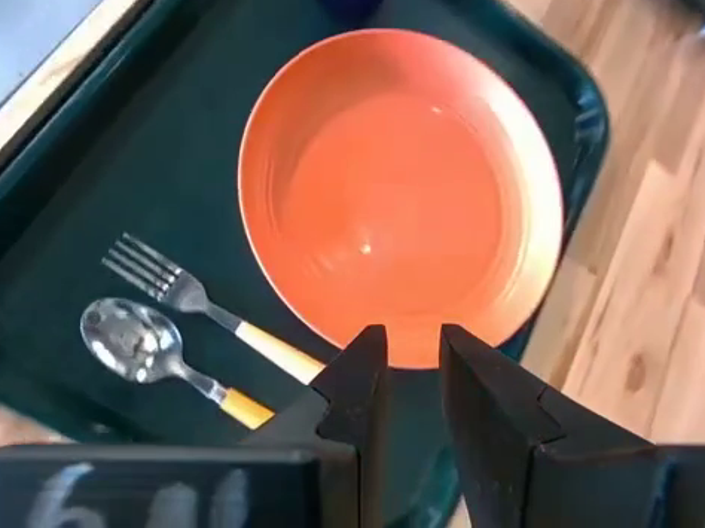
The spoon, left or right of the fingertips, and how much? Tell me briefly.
Just about 15.9cm to the left.
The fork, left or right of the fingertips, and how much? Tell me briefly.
Just about 16.6cm to the left.
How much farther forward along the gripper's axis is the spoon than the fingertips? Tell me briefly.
16.2cm or so.
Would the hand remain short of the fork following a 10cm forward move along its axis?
yep
